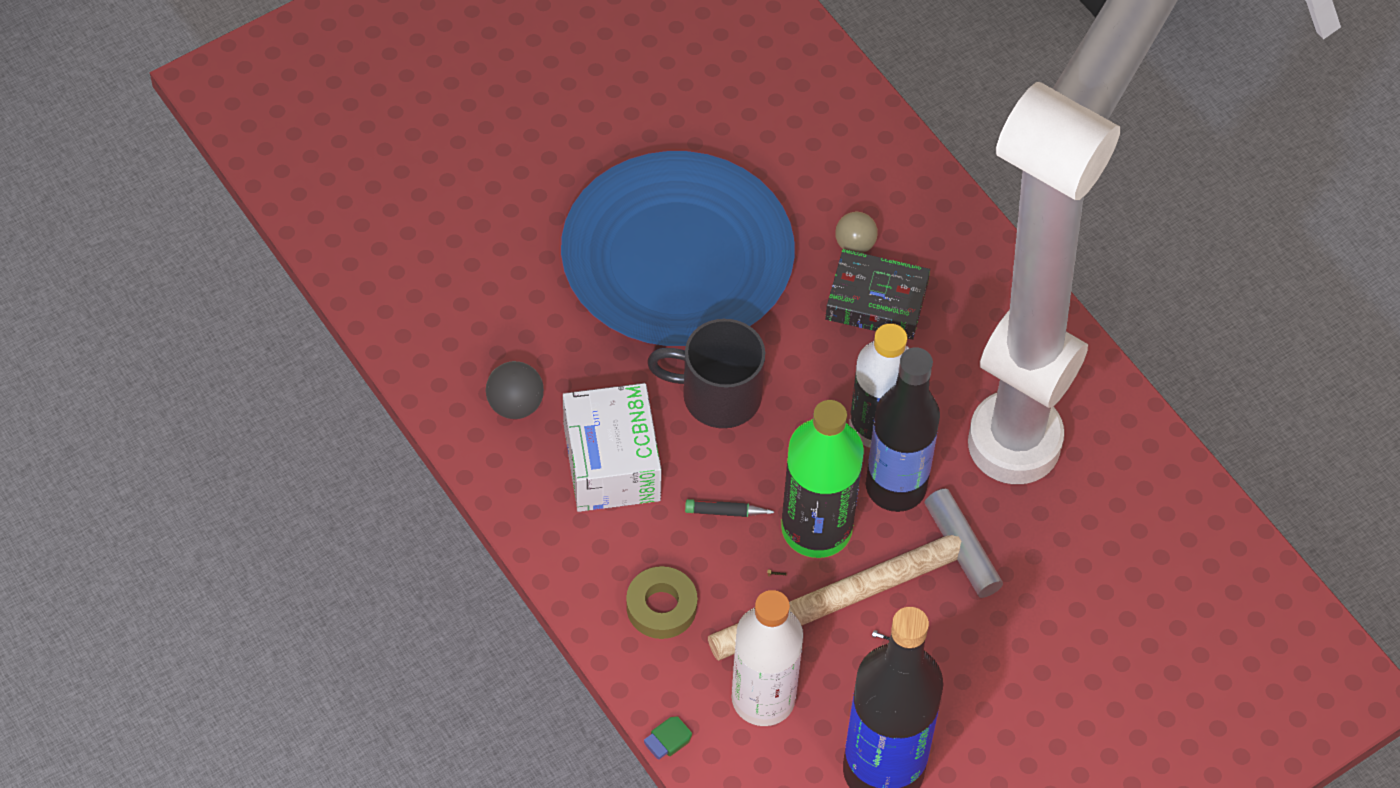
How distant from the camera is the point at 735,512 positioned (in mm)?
2938

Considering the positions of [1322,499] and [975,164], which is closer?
[1322,499]

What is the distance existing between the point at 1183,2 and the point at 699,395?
1.42 meters

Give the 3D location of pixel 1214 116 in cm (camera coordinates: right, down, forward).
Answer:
(67.5, -36.4, 401.0)

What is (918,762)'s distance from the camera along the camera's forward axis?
273.4cm

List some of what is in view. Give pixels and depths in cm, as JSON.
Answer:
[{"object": "box", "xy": [877, 292], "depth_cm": 304.9}]

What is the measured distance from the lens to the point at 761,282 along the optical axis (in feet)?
10.07

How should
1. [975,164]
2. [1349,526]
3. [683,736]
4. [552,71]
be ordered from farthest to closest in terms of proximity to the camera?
[975,164], [1349,526], [552,71], [683,736]

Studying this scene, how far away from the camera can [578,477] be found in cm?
289.4

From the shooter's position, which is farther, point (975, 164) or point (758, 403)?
point (975, 164)

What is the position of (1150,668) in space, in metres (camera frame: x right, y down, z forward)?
(0.424, 0.258, 2.875)

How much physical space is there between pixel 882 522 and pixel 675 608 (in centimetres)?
22.6

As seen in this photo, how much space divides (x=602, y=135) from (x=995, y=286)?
0.44 metres

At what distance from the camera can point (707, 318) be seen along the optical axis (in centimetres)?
305.2

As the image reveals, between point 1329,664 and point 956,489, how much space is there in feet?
1.28

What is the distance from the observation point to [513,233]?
10.200 feet

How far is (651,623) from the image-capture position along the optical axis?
2.87m

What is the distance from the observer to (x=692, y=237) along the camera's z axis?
10.192 ft
